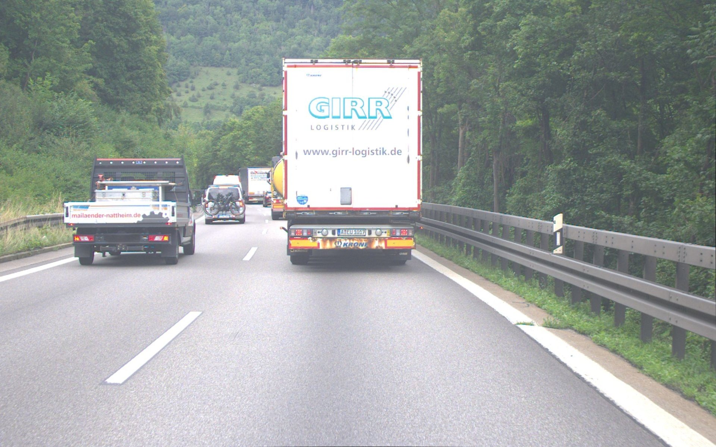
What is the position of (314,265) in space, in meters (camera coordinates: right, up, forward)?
(-0.80, -0.91, 24.91)

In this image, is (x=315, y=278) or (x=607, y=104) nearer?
(x=315, y=278)

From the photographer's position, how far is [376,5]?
69.9 m

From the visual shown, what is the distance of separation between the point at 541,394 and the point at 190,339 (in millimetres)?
4523

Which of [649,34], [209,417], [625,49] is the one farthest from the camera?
[625,49]

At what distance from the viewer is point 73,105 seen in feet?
233

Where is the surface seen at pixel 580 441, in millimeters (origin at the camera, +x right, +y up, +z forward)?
(1398, -1377, 7946)

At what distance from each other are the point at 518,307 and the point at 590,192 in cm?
1971

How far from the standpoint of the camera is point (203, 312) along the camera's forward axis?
15723mm

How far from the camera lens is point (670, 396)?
1012 centimetres

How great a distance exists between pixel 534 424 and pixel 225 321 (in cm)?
695

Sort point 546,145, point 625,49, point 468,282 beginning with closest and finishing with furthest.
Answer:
point 468,282 → point 625,49 → point 546,145

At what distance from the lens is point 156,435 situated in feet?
26.2

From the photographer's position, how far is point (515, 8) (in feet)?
138

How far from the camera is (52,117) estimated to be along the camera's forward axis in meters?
69.4

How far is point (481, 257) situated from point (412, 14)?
46018 millimetres

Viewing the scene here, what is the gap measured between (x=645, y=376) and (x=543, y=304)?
6794mm

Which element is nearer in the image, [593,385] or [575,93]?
[593,385]

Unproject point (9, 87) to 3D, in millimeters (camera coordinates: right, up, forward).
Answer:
(-17798, 6730, 65754)

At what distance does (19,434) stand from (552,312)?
10.1 metres

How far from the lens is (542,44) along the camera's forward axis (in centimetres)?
3827

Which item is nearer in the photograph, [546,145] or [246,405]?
[246,405]

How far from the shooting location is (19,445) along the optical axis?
25.1 feet
